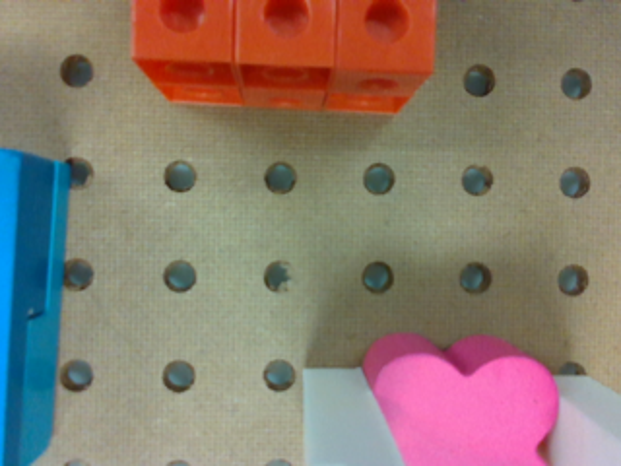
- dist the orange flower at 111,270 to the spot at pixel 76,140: not in frame
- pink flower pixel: 466,408
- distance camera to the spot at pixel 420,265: 154 mm
